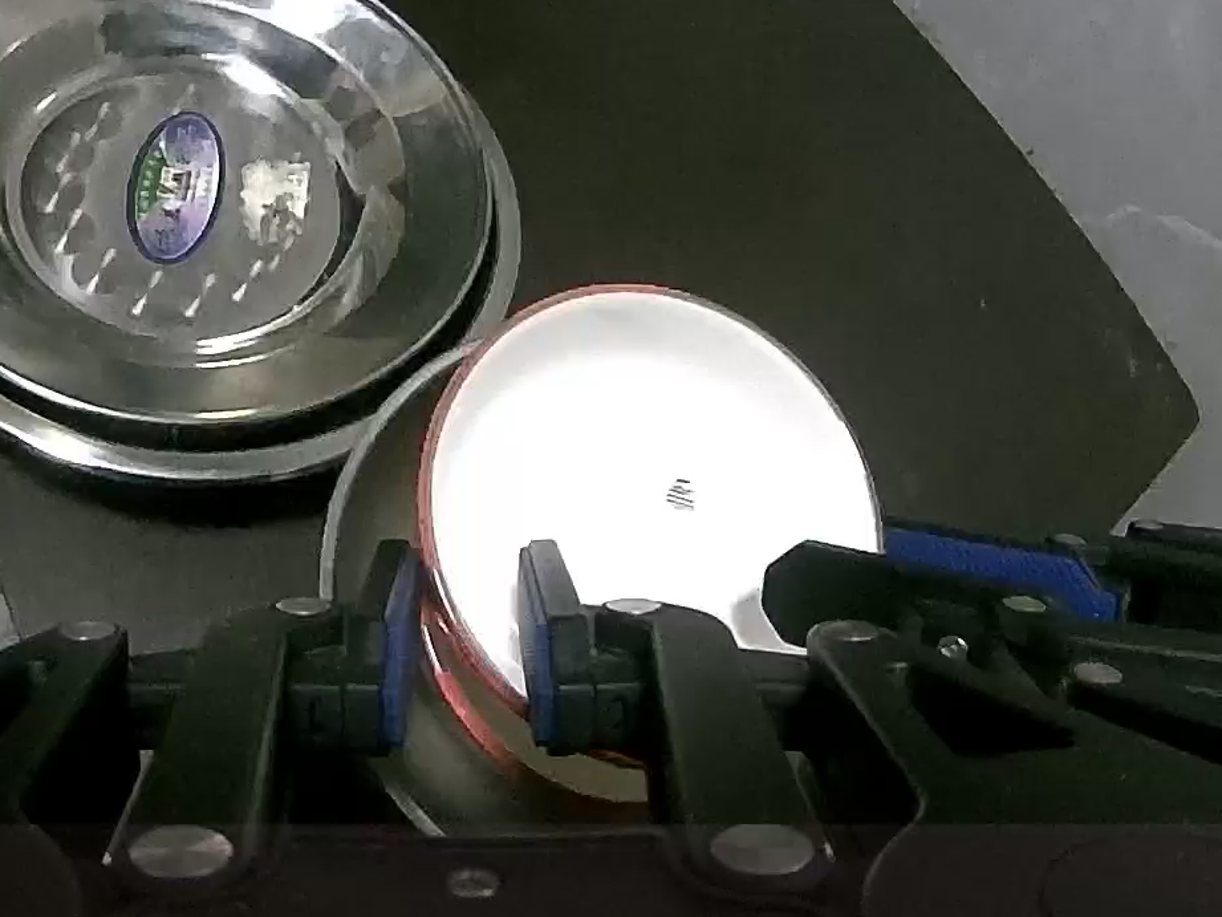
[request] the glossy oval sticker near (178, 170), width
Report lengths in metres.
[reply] 0.024
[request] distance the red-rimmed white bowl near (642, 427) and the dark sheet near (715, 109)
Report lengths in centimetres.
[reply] 21.8
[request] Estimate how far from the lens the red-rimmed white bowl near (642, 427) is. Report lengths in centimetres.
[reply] 18.5
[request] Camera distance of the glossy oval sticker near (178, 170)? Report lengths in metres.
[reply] 0.256
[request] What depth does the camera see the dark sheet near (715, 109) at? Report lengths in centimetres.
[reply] 36.9
